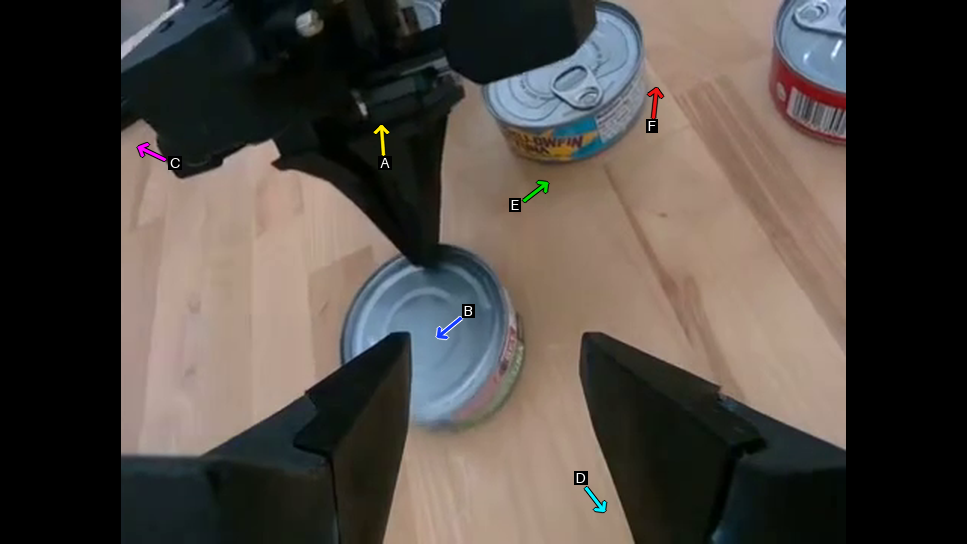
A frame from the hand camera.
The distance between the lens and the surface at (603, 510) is 7.7in.
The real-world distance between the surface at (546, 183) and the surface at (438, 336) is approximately 4.2in.
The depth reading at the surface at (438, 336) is 8.6in.
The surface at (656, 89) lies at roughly 10.5in from the camera.
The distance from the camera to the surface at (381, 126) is 7.3in.
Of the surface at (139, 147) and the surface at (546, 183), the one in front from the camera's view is the surface at (546, 183).
